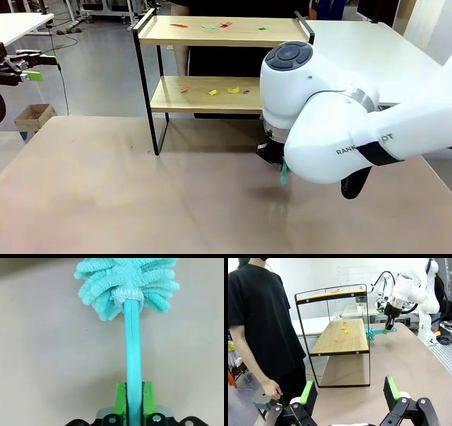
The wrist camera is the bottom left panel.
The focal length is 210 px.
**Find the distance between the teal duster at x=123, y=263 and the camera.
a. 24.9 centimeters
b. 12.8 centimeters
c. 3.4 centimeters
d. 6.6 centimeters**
b

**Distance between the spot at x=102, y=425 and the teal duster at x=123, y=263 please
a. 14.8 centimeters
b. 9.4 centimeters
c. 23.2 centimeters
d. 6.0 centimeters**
b

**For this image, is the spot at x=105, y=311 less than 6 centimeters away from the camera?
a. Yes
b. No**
b

